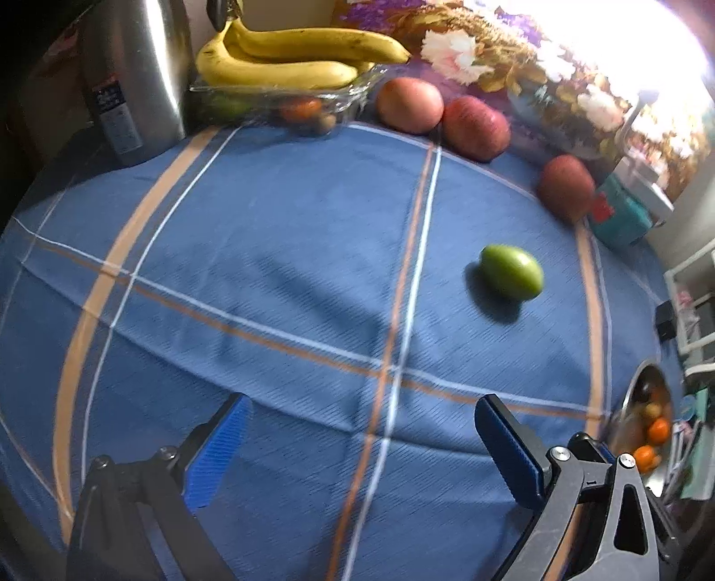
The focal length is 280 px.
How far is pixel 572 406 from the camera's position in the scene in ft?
0.56

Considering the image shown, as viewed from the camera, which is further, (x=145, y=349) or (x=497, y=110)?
(x=497, y=110)

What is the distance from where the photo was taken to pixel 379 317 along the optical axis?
167mm

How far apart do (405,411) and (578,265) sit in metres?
0.24

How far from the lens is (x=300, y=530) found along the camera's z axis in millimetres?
117

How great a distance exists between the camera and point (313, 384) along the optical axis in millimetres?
148

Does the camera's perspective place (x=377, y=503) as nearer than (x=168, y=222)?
Yes

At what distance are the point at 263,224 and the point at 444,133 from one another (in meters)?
0.21

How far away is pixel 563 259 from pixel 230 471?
329 mm

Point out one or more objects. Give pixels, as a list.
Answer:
- clear tray [358,94]
- steel kettle [134,76]

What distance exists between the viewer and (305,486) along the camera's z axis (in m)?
0.13

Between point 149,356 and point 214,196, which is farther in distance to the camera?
point 214,196

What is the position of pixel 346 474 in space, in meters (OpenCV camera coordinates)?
(-0.008, 0.089, 0.134)

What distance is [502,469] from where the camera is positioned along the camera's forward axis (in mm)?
80

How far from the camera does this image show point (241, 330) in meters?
0.15

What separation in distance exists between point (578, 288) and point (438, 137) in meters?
0.22

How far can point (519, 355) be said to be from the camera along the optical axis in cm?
17.7

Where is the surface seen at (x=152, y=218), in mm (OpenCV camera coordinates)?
(-169, -78, 163)
